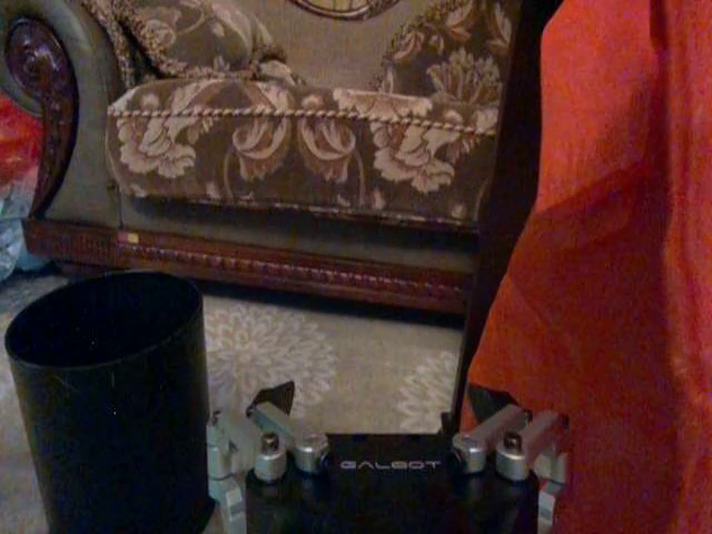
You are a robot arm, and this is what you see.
**Question:** Point (282, 38) or point (313, 372), which one's closer?
**Answer:** point (313, 372)

**Question:** Point (338, 330) or point (381, 152), which one's closer?
**Answer:** point (381, 152)

**Question:** Point (287, 255) or point (399, 47), which one's closer?
**Answer:** point (287, 255)

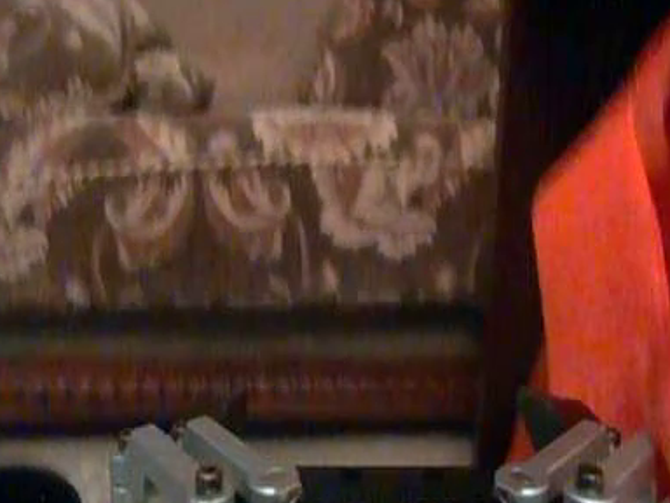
**Question:** Point (21, 269) or point (203, 30), which one's closer?
**Answer:** point (21, 269)

**Question:** Point (327, 454) or point (185, 241), which one's closer?
**Answer:** point (185, 241)

**Question:** Point (168, 65) or point (355, 227), which one's closer?
**Answer:** point (355, 227)

